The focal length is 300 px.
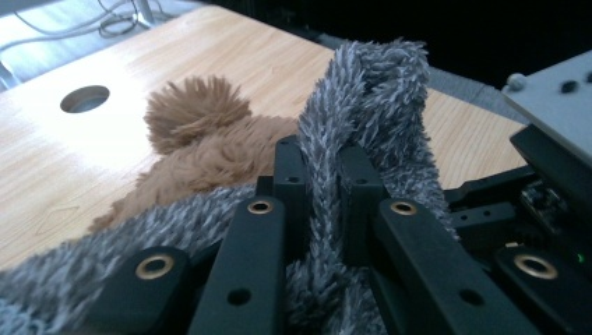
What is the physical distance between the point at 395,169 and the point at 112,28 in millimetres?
2076

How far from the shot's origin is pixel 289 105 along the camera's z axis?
0.319 m

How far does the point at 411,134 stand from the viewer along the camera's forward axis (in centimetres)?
13.2

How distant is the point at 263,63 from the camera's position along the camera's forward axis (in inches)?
14.65

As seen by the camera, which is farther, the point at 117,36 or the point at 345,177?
the point at 117,36

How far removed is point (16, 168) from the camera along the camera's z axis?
10.47 inches

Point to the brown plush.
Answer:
[203, 140]

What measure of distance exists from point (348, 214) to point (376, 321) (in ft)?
0.096

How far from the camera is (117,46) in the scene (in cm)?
40.0

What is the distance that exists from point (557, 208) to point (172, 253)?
145mm

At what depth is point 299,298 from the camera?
80 mm

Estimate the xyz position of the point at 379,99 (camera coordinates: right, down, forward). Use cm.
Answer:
(3.4, -2.8, 12.3)

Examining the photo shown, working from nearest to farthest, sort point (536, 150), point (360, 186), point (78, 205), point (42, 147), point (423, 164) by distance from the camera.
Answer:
point (360, 186) < point (536, 150) < point (423, 164) < point (78, 205) < point (42, 147)

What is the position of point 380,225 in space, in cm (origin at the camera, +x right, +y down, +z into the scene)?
(2.1, 1.4, 7.5)

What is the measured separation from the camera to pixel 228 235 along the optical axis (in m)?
0.066

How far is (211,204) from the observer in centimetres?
10.2

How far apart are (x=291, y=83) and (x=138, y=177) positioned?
0.187 meters

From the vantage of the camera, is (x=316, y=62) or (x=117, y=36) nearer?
(x=316, y=62)
